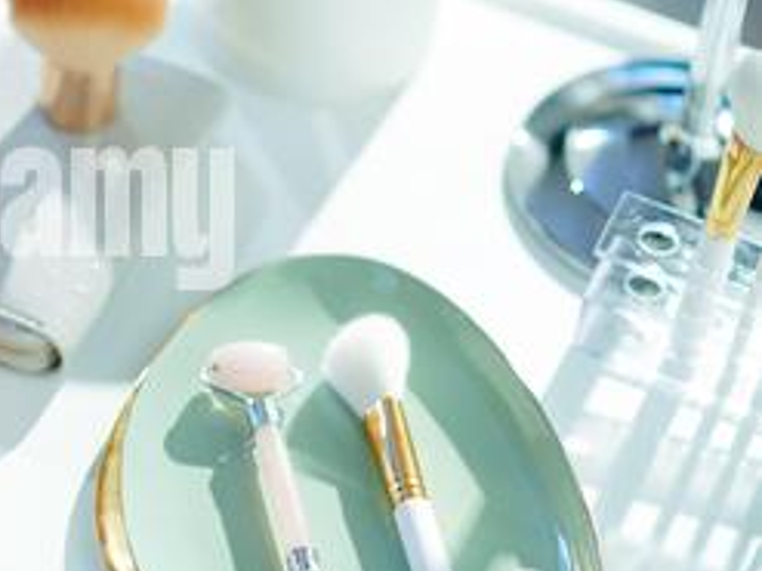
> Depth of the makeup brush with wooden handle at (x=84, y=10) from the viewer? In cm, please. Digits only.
140
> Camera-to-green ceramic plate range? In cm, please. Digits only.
135
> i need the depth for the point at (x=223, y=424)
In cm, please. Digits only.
136
